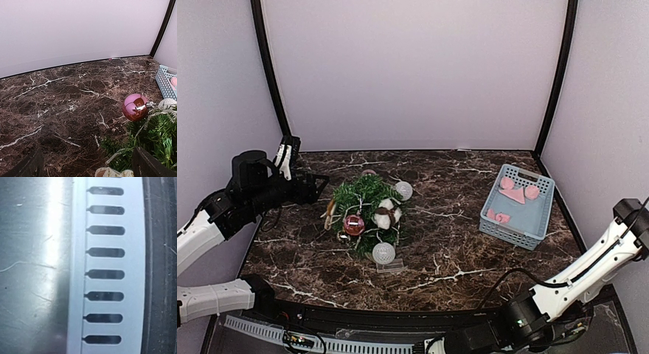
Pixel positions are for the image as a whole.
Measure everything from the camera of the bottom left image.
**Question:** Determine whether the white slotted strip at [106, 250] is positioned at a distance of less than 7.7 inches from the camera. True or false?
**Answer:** True

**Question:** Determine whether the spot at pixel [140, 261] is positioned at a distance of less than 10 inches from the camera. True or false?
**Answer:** True

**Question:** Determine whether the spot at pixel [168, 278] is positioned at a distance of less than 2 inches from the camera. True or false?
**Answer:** False

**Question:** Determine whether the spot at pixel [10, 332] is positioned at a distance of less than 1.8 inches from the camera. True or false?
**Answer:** False

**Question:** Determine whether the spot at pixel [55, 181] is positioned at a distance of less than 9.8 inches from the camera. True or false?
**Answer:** True

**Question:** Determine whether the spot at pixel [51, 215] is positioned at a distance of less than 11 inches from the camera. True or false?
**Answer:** True

